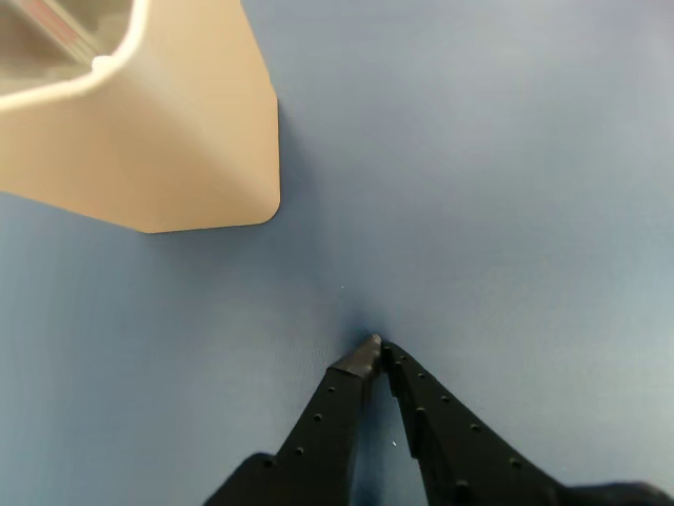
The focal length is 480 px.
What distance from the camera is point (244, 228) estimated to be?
16.2 centimetres

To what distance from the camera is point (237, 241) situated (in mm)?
162

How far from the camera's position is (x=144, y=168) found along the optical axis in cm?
10.2

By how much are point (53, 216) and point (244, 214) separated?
0.325ft

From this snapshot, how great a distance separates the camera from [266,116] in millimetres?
151

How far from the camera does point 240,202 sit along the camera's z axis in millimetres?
134

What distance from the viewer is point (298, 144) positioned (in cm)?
16.7

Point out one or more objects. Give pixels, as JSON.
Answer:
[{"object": "box", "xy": [169, 136]}, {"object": "blue-grey table cover", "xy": [504, 190]}]

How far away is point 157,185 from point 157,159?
1.7cm

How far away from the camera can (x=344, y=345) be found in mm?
146

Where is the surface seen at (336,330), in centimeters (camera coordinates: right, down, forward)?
(0.3, 2.9, 14.9)

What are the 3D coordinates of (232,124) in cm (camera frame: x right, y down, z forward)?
(-2.2, -2.7, 10.9)

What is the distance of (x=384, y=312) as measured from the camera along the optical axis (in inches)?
5.82
